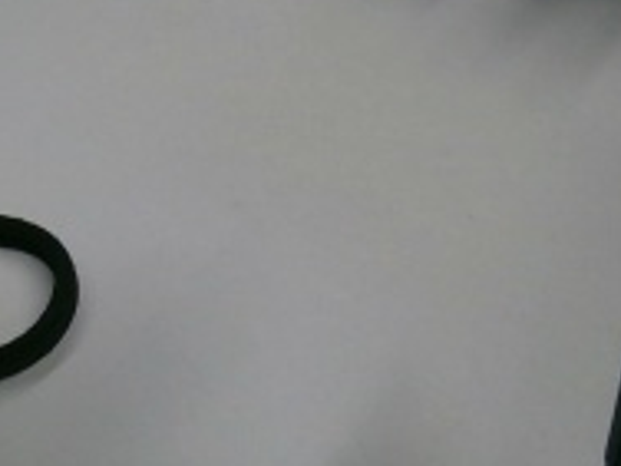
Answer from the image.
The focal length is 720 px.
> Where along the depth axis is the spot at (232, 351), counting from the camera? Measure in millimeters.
That's 166 millimeters.
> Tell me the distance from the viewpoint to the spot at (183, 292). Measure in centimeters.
Depth: 17.5 centimeters.
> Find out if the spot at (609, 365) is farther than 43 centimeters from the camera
no
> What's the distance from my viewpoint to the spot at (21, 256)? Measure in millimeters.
167 millimeters or so.
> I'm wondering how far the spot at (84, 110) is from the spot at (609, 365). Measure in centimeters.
Around 16.2 centimeters, point to point.
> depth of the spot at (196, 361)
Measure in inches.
It's about 6.4 inches away.
